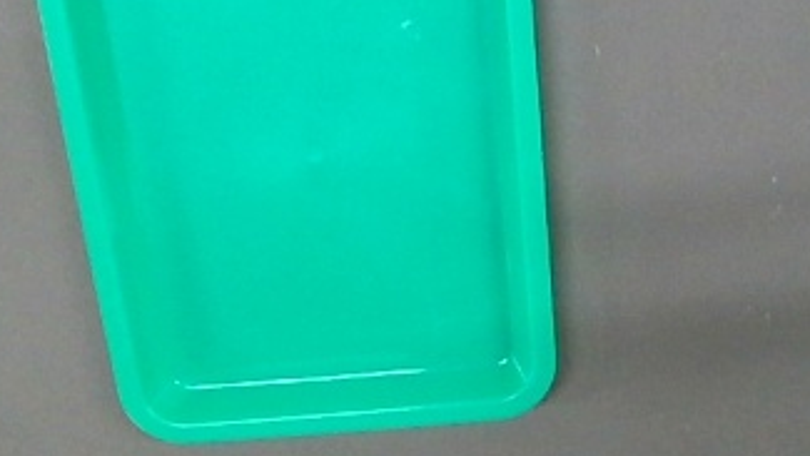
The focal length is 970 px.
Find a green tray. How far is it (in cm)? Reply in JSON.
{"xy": [290, 33], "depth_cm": 54.8}
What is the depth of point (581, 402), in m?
0.616
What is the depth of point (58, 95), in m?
0.528
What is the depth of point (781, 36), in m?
0.554
